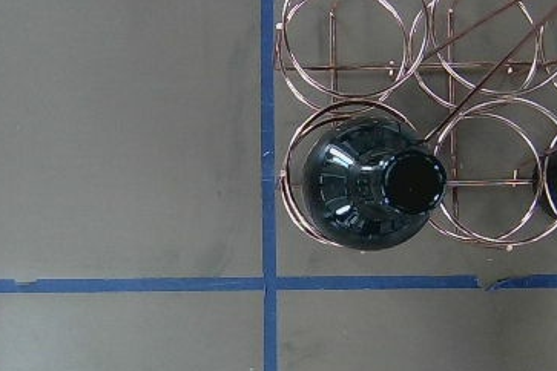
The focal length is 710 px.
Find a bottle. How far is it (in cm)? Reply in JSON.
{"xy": [370, 183], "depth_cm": 30.6}
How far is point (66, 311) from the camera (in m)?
0.530
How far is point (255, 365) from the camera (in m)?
0.527
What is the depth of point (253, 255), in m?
0.529
